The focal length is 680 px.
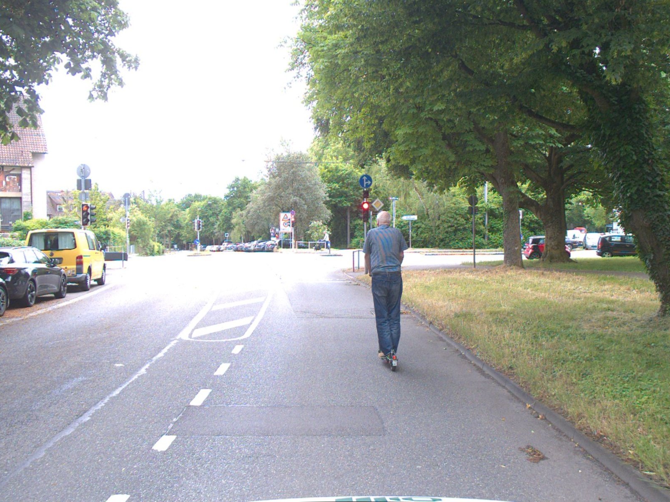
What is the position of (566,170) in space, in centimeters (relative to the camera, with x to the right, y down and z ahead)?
(1075, -356, 3105)

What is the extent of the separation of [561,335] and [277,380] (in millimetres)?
3950

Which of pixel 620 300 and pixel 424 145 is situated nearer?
pixel 620 300

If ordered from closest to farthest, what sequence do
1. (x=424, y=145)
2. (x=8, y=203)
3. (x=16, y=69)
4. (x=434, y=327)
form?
1. (x=434, y=327)
2. (x=16, y=69)
3. (x=424, y=145)
4. (x=8, y=203)

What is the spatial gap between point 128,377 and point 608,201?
7179mm

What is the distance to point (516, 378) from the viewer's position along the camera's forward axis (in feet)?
24.3

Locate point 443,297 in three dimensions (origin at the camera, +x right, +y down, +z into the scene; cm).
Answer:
(237, 97, 1465)

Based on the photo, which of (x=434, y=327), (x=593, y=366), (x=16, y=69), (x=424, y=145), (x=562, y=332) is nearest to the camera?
(x=593, y=366)

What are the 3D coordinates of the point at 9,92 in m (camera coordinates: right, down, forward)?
(-6.23, -2.89, 13.12)

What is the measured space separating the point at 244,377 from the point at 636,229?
6.03 metres

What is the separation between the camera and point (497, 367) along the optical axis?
319 inches

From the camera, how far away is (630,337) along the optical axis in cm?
846

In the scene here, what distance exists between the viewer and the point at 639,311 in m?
10.9

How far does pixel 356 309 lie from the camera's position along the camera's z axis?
15.5 meters

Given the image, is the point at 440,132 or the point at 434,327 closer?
the point at 434,327

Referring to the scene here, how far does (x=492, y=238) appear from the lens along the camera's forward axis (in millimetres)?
61165

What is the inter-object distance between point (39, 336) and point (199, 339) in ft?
9.50

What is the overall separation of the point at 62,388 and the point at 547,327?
6471 mm

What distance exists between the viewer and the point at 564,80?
9.33 metres

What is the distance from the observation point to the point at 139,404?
6442mm

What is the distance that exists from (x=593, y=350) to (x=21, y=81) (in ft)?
37.9

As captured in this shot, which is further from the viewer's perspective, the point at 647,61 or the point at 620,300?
the point at 620,300

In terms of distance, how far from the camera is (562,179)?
30.4 meters
